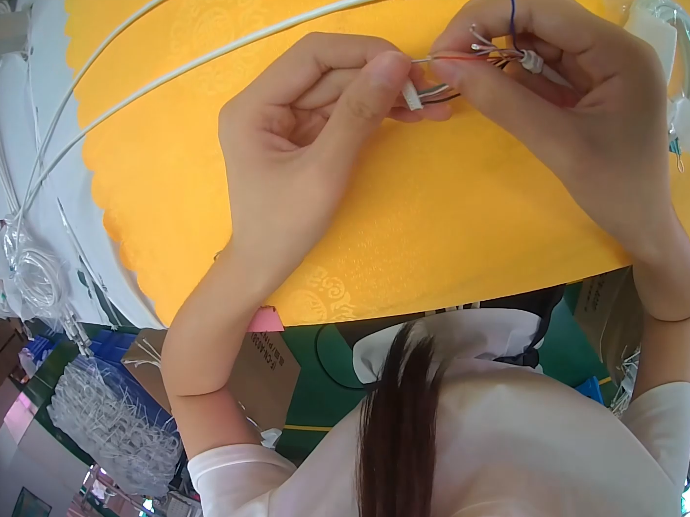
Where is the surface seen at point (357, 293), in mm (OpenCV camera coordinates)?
(8, 24, 210)

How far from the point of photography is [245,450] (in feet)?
0.646

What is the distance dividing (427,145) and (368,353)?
0.277m

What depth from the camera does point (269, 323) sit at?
0.774 feet

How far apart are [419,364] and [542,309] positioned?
212 millimetres

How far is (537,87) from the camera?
0.258ft

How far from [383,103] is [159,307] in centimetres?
27.6

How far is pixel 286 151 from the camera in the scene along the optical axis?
0.103 metres

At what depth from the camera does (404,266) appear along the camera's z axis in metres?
0.195

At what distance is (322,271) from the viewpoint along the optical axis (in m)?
0.205

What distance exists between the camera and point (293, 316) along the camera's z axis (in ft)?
0.760

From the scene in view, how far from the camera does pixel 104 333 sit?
1.509m

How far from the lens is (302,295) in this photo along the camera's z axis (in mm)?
219

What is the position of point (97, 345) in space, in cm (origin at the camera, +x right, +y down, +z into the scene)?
(-165.5, 61.3, 143.0)

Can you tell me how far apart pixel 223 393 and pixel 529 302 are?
0.350 meters

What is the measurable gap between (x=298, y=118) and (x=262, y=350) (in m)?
1.133

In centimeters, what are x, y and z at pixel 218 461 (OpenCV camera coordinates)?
(-9.9, 16.0, 17.9)
